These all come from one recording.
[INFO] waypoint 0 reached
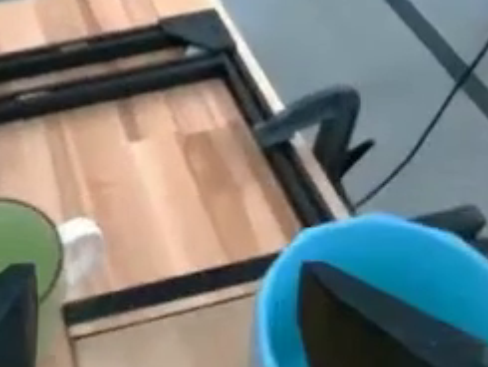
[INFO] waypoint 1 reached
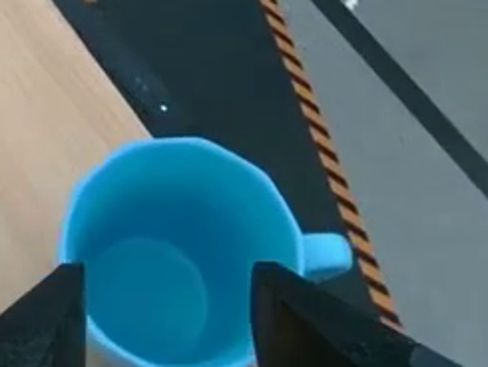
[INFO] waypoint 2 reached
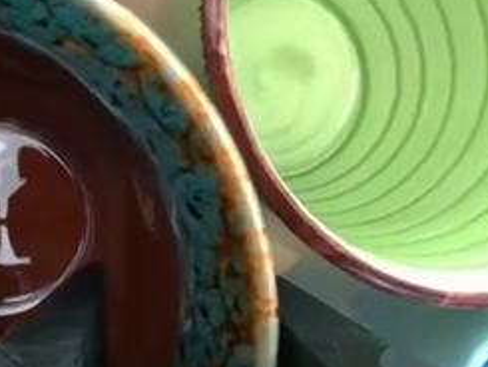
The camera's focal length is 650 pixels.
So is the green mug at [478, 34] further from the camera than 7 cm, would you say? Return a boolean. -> true
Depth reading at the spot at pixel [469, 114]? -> 15.5 cm or so.
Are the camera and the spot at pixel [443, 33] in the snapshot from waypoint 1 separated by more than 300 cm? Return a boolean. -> false
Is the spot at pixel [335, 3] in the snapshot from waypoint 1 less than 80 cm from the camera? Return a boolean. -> false
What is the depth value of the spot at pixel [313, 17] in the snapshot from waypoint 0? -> Looks like 212.0 cm.
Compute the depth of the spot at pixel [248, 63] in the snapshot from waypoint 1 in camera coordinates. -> 160.9 cm or so.
